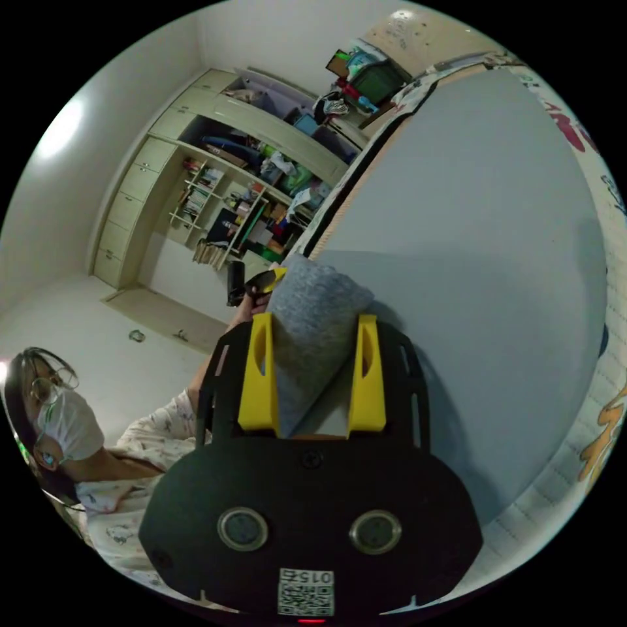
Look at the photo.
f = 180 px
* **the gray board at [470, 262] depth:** 8.3 cm.
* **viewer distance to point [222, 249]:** 304.7 cm.
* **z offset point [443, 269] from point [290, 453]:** 5.4 cm.
